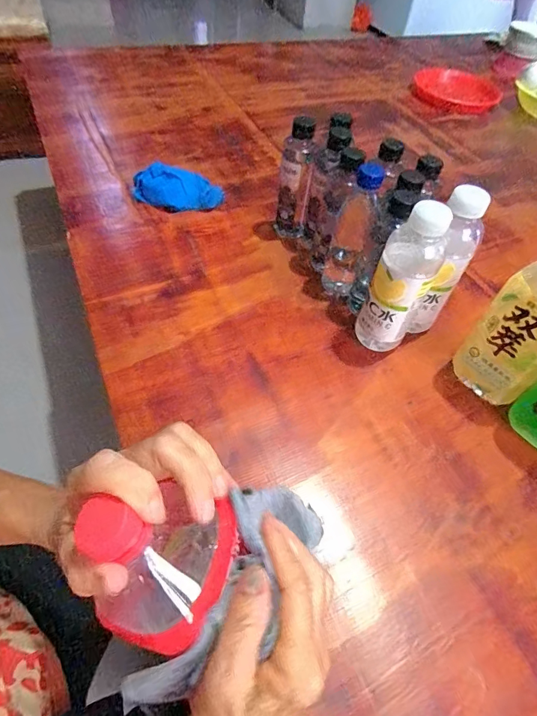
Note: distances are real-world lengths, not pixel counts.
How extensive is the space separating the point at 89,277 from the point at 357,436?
0.438 m

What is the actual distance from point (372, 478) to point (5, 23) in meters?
1.898

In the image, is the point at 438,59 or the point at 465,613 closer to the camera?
the point at 465,613

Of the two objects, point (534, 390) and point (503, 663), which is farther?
point (534, 390)

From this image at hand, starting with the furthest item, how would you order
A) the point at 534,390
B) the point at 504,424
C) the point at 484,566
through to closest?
the point at 504,424
the point at 534,390
the point at 484,566

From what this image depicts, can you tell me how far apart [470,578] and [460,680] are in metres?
0.083

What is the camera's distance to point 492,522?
42.4 centimetres

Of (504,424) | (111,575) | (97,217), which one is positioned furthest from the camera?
(97,217)

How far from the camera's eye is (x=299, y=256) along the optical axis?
66.9cm

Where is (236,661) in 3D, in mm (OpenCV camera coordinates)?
(-16, 150, 203)

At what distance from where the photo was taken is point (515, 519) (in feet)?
1.408

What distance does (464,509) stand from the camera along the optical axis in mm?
430

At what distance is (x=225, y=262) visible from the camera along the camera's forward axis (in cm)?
63.7

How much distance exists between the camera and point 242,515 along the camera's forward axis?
0.793 feet

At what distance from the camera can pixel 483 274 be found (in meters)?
0.670

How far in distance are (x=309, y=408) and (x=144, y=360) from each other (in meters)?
0.214

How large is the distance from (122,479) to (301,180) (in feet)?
1.767

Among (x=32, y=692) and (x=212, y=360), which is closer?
(x=32, y=692)

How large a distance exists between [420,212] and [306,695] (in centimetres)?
40.5

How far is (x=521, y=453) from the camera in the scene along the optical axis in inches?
18.83

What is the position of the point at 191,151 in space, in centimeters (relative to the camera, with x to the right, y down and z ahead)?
(-16.5, -44.5, 88.4)

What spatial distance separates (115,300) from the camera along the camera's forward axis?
1.883 feet

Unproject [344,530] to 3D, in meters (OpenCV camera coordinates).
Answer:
(0.076, 0.172, 0.411)
